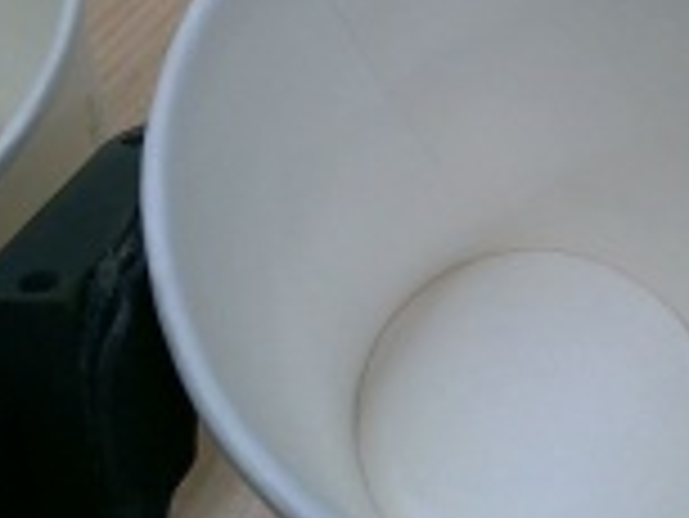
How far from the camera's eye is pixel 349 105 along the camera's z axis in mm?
104

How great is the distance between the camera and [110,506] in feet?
0.256

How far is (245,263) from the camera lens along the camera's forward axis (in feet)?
0.309

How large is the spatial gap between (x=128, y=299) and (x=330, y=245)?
4.0 centimetres

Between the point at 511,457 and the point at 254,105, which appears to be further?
the point at 511,457

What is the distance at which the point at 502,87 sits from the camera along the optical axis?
11.5 centimetres

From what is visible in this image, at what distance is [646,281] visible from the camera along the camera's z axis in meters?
0.140

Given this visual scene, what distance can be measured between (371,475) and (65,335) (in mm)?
70

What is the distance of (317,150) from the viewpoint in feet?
0.337

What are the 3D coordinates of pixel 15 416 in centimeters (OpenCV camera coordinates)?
(-2.4, 1.1, 7.6)

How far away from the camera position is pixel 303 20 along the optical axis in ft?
0.305

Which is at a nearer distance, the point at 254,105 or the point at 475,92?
the point at 254,105

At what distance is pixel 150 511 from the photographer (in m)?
0.084

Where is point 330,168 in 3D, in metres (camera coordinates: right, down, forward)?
(-0.001, -0.010, 0.107)

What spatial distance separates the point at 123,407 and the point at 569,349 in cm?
7.8

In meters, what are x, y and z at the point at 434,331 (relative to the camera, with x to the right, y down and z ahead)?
(0.014, 0.010, 0.144)

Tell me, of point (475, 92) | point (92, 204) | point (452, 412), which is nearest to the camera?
point (92, 204)

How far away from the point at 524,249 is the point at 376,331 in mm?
27

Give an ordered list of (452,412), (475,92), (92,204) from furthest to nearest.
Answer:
1. (452,412)
2. (475,92)
3. (92,204)

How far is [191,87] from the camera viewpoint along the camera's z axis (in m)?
0.083

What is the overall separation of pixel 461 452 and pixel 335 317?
27 millimetres

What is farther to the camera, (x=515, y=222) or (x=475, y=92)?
(x=515, y=222)

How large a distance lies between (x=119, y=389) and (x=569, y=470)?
0.235 feet
